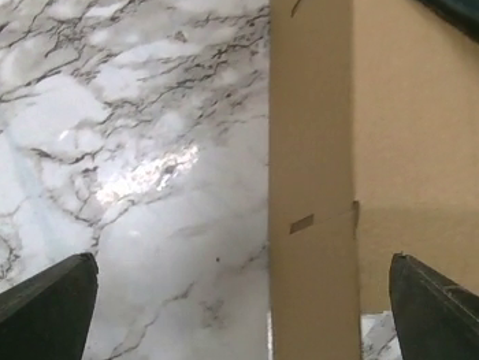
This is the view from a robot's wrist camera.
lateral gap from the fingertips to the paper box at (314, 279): 3 cm right
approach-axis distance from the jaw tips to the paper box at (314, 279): 3 cm
